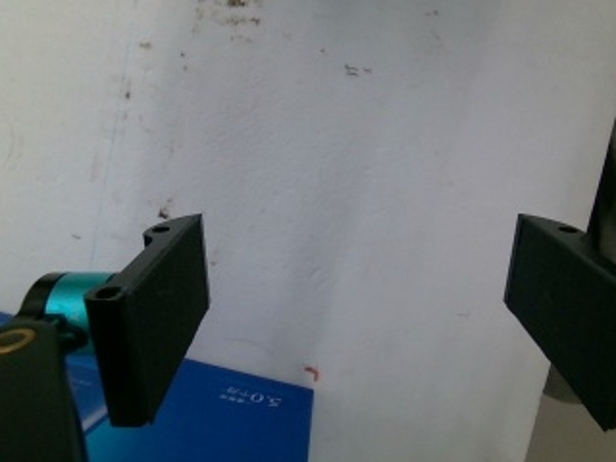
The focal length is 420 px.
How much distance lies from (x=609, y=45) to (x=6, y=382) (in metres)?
0.318

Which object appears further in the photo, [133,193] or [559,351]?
[133,193]

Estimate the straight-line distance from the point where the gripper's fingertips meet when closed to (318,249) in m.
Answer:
0.147

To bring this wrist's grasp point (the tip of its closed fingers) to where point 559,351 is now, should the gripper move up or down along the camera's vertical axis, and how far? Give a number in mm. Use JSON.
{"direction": "down", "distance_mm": 18}

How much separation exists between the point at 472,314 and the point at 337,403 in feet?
0.336

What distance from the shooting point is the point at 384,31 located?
9.80 inches

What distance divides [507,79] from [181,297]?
24.0 cm

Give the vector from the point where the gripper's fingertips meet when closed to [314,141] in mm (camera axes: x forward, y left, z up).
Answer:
(142, 9, 62)

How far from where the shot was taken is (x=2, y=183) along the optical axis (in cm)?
26.7

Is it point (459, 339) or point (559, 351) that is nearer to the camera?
point (559, 351)

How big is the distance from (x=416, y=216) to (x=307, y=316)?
0.092m

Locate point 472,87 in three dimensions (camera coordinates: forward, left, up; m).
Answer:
(0.249, -0.100, 0.087)

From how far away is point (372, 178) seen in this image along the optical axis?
0.837 ft

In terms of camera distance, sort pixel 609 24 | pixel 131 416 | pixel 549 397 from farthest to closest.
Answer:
pixel 549 397 > pixel 609 24 > pixel 131 416

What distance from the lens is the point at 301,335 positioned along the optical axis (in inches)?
10.41

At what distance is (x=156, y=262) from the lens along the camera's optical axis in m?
0.079

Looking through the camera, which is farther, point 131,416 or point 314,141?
point 314,141

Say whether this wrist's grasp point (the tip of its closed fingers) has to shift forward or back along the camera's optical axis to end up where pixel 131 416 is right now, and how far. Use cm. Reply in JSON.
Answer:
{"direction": "back", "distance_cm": 4.0}

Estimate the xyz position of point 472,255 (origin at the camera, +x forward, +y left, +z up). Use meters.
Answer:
(0.256, -0.102, -0.015)

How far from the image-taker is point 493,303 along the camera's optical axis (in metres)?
0.257

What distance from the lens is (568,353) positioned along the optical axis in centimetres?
8.2

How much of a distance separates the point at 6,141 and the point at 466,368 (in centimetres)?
32.3

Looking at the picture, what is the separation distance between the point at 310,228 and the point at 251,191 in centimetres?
4.3

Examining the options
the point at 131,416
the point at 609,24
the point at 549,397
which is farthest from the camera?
the point at 549,397

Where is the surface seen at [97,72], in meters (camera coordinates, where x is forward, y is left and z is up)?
(0.260, 0.129, 0.098)

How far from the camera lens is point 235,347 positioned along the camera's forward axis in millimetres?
267

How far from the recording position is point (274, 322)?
0.265 m
